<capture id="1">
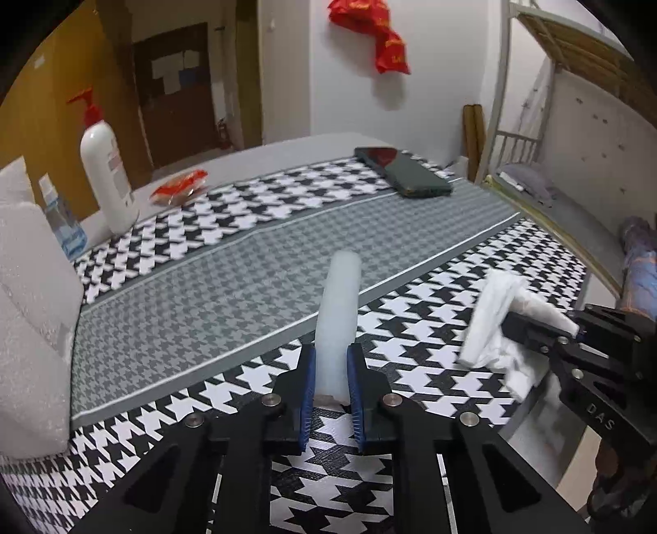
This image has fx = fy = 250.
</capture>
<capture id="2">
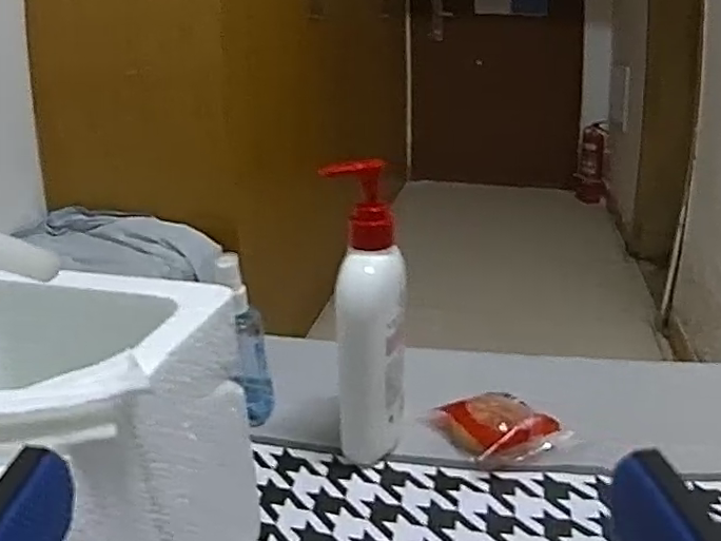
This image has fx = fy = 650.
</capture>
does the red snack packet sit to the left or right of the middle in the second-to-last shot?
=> left
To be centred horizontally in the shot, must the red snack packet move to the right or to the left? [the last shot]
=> left
